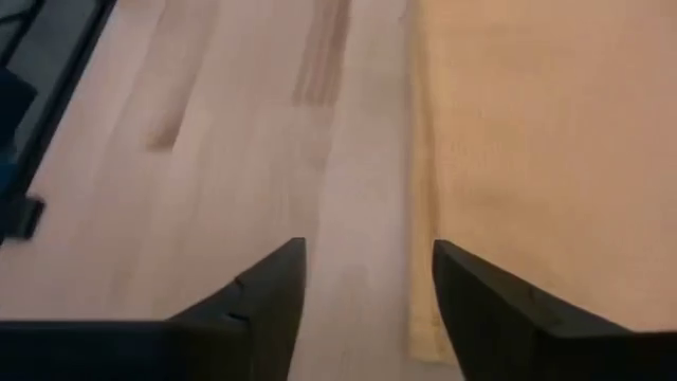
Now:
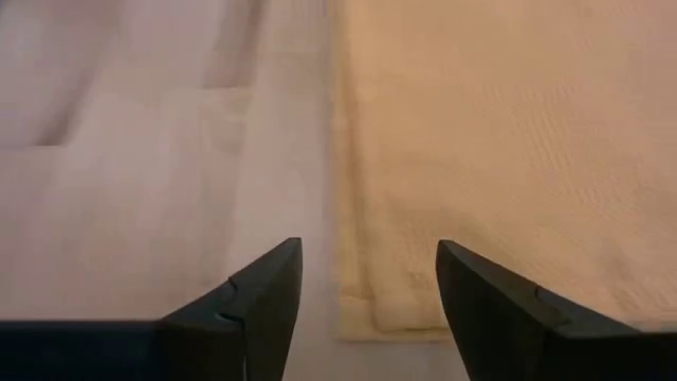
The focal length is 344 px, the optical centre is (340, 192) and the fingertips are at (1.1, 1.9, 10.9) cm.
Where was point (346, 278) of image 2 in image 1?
[418, 306]
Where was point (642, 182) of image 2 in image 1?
out of view
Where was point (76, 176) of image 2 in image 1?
[182, 179]
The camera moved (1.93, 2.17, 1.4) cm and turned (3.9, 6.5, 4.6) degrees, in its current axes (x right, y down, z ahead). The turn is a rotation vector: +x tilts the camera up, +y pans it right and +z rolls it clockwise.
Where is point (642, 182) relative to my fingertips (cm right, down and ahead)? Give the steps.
Same point in image 1: out of view, so can't triangulate
Estimated depth: about 14.0 cm
Right of the camera: about 12.5 cm
Down from the camera: about -0.4 cm
Offset = (right, down, depth) - fingertips = (12.5, -0.4, 14.0) - (1.1, 1.9, 10.9) = (11.4, -2.3, 3.1) cm
Is that point where the fingertips would close? no
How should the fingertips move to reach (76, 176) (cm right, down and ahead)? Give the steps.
Same point in image 1: (182, 179)
Lens distortion: small
With the camera's turn undone = (182, 179) rotated by (-3.9, -6.5, -4.6) degrees = (132, 218)
Parallax in x = 132 - 76 = 56 px
Pixels from centre = 132 - 340 = -208 px
Depth = (focal length * move right - pixels from centre * move ahead) / parallax = (344 * 1.93 - (-208) * 1.4) / 56 = (663.92 - (-291.2)) / 56 = 955.12 / 56 = 17.1 cm
Right of the camera: about -13.3 cm
Down from the camera: about -0.8 cm
Offset = (right, down, depth) - fingertips = (-13.3, -0.8, 17.1) - (1.1, 1.9, 10.9) = (-14.4, -2.7, 6.2) cm
Is that point where the fingertips would close? no
